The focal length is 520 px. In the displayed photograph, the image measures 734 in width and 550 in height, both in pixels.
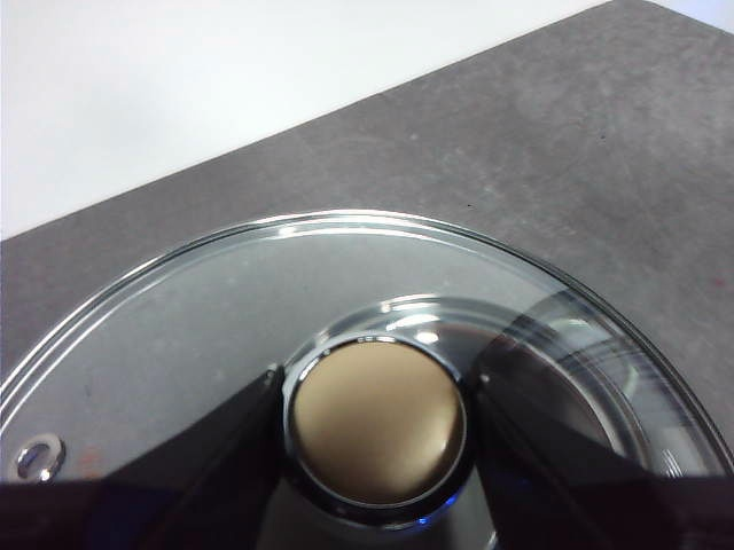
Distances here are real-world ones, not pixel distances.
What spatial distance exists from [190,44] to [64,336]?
549 mm

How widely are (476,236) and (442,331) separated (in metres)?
0.050

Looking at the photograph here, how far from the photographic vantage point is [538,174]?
674mm

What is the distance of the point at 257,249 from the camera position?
21.2cm

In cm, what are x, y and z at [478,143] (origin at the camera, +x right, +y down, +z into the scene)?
(14.4, -18.5, 72.9)

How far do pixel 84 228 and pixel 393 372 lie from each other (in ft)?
2.250

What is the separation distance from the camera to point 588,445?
8.9 centimetres

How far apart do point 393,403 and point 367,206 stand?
0.567 meters

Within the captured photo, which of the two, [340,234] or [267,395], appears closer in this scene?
[267,395]

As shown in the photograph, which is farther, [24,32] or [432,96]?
[432,96]

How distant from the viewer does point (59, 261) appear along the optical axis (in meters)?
0.638

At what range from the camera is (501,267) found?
0.696 ft

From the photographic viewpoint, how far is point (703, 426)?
0.173 m

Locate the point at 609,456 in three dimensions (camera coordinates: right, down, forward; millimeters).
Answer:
(38, 29, 85)

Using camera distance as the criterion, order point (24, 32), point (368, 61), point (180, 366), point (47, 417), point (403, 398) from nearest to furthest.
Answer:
point (403, 398)
point (47, 417)
point (180, 366)
point (24, 32)
point (368, 61)

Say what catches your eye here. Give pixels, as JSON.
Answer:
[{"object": "lid", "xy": [345, 297]}]

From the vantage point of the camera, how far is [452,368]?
0.374 feet

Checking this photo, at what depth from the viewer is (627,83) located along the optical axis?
2.620ft
